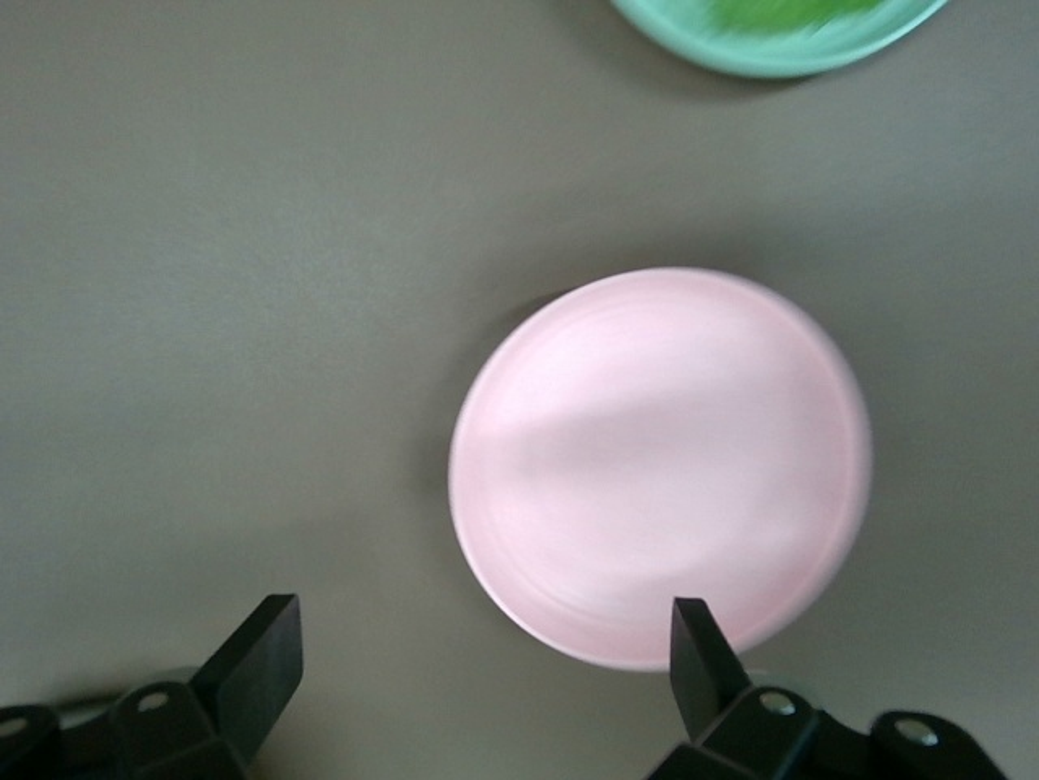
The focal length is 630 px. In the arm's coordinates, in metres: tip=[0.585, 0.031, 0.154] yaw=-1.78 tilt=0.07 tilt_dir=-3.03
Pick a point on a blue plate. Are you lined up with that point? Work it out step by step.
Blue plate: at (684, 25)
Spot straight below the gripper: (497, 475)
Offset right in the picture ≈ 0.088 m
Offset up in the picture ≈ 0.204 m
Picture right, in the arm's axes = (cos(yaw), sin(yaw)) = (cos(-1.78), sin(-1.78)) = (-0.208, -0.978)
Picture up, in the arm's axes = (-sin(yaw), cos(yaw)) = (0.978, -0.208)
Move = offset right * picture right + offset up * picture up = 0.088 * (-0.208, -0.978) + 0.204 * (0.978, -0.208) = (0.181, -0.128) m
Target = tip + move = (0.585, 0.031) + (0.181, -0.128) = (0.766, -0.097) m
Distance to move = sqrt(0.181^2 + (-0.128)^2) = 0.222 m
Lined up (within 0.02 m)? 0.222 >= 0.02, so no
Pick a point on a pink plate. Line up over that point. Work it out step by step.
Pink plate: at (661, 442)
Spot straight below the gripper: (497, 475)
Offset right in the picture ≈ 0.083 m
Offset up in the picture ≈ 0.014 m
Picture right, in the arm's axes = (cos(yaw), sin(yaw)) = (cos(-1.78), sin(-1.78)) = (-0.208, -0.978)
Picture up, in the arm's axes = (-sin(yaw), cos(yaw)) = (0.978, -0.208)
Move = offset right * picture right + offset up * picture up = 0.083 * (-0.208, -0.978) + 0.014 * (0.978, -0.208) = (-0.004, -0.084) m
Target = tip + move = (0.585, 0.031) + (-0.004, -0.084) = (0.581, -0.053) m
Distance to move = sqrt((-0.004)^2 + (-0.084)^2) = 0.084 m
Already lined up (within 0.02 m)? 0.084 >= 0.02, so no
